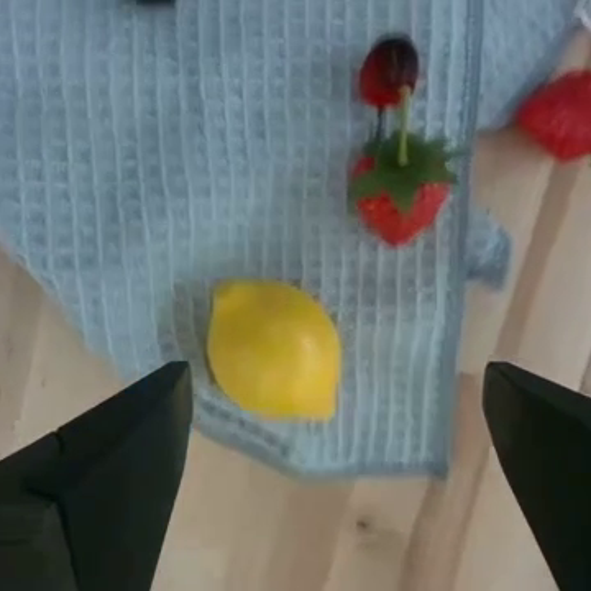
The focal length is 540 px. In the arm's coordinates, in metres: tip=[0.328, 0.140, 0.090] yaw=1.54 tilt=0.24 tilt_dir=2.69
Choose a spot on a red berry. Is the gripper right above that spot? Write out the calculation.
Red berry: at (570, 115)
Going straight down, the gripper lands at: (316, 325)
Offset right in the image ≈ 0.090 m
Offset up in the image ≈ 0.070 m
Image right, in the arm's axes = (cos(yaw), sin(yaw)) = (cos(1.54), sin(1.54)) = (0.031, 1.000)
Image up, in the arm's axes = (-sin(yaw), cos(yaw)) = (-1.000, 0.031)
Move = offset right × image right + offset up × image up = 0.090 × (0.031, 1.000) + 0.070 × (-1.000, 0.031) = (-0.067, 0.092) m
New position = tip + move = (0.328, 0.140) + (-0.067, 0.092) = (0.261, 0.232) m
Distance to move = √((-0.067)² + 0.092²) = 0.114 m
Lined up (within 0.02 m)? 0.114 ≥ 0.02, so no
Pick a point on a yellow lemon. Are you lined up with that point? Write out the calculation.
Yellow lemon: at (274, 347)
Going straight down, the gripper lands at: (316, 325)
Offset right in the image ≈ -0.013 m
Offset up in the image ≈ -0.005 m
Image right, in the arm's axes = (cos(yaw), sin(yaw)) = (cos(1.54), sin(1.54)) = (0.031, 1.000)
Image up, in the arm's axes = (-sin(yaw), cos(yaw)) = (-1.000, 0.031)
Move = offset right × image right + offset up × image up = -0.013 × (0.031, 1.000) + (-0.005) × (-1.000, 0.031) = (0.005, -0.013) m
New position = tip + move = (0.328, 0.140) + (0.005, -0.013) = (0.333, 0.127) m
Distance to move = √(0.005² + (-0.013)²) = 0.014 m
Lined up (within 0.02 m)? 0.014 < 0.02, so yes
